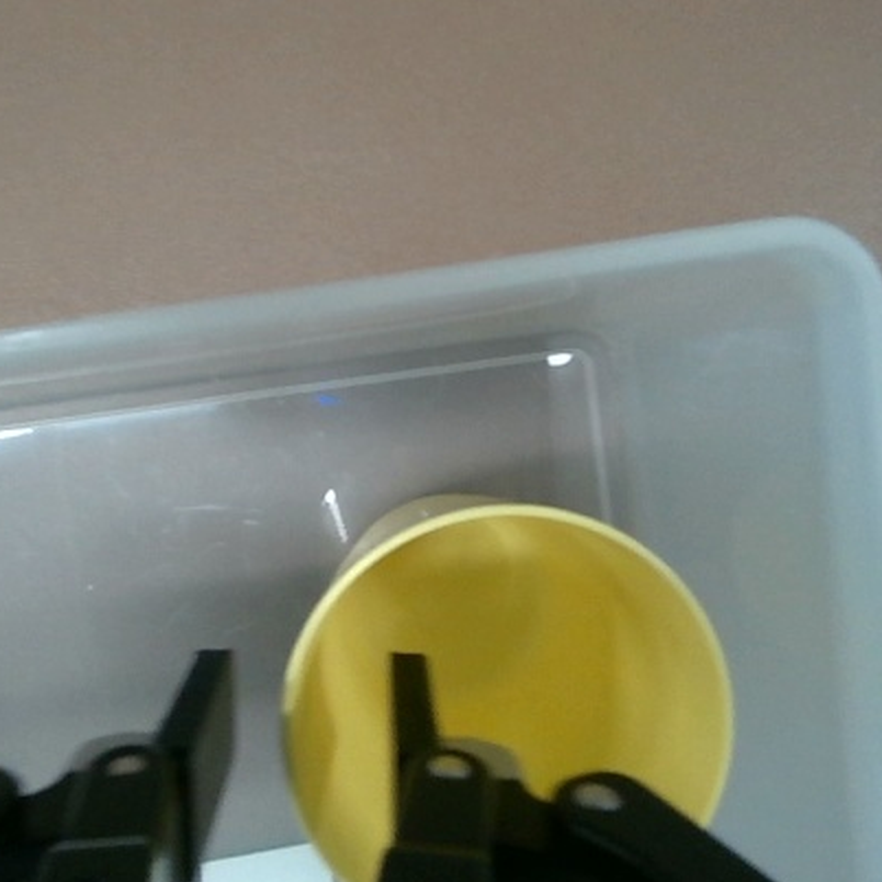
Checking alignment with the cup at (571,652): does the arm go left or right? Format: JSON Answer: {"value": "right"}
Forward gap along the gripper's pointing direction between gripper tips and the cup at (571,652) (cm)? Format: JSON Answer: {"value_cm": 4.2}
